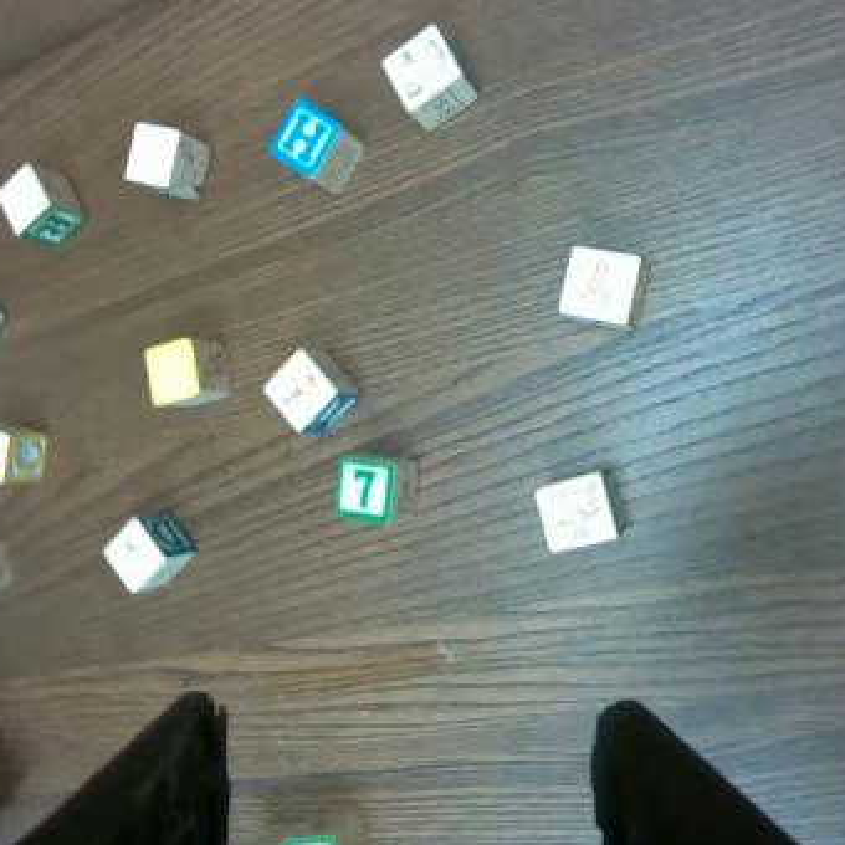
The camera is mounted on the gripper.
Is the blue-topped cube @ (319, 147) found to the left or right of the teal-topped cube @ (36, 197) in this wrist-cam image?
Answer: Right
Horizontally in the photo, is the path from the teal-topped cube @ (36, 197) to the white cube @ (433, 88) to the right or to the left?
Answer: Right
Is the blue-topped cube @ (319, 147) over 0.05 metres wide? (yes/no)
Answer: No
